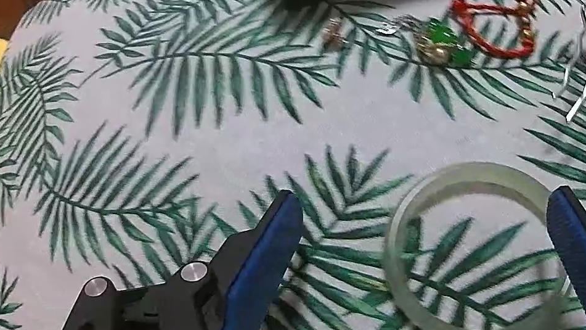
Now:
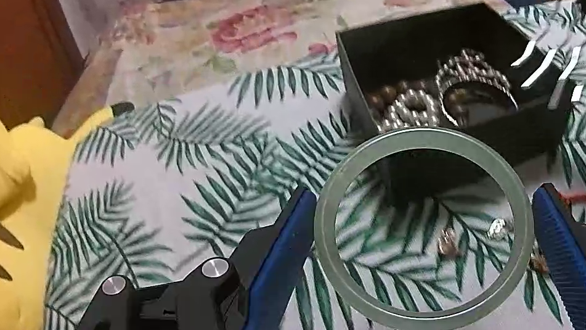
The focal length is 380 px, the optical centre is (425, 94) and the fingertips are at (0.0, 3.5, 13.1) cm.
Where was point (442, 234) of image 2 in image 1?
[327, 27]
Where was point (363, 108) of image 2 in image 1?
out of view
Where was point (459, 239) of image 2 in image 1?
[347, 34]
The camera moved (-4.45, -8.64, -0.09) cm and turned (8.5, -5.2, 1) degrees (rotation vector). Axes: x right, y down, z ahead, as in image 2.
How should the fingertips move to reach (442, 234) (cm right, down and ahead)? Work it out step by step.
In image 1: (327, 27)
Lens distortion: small
Without the rotation = (327, 27) rotated by (-8.5, 5.2, -1) degrees = (364, 86)
Disparity in y = 86 − 234 = -148 px
Pixels from centre = 86 − 94 = -8 px
Depth = (focal length × move down − pixels from centre × move ahead) / disparity = (380 × (-8.64) − (-8) × (-0.09)) / (-148) = (-3283.2 − 0.72) / (-148) = -3283.92 / (-148) = 22.2 cm
Right of the camera ≈ 1.0 cm
Down from the camera ≈ 8.6 cm
Offset = (right, down, depth) − fingertips = (1.0, 8.6, 22.2) − (0.0, 3.5, 13.1) = (1.0, 5.1, 9.1) cm
Between the fingers? no
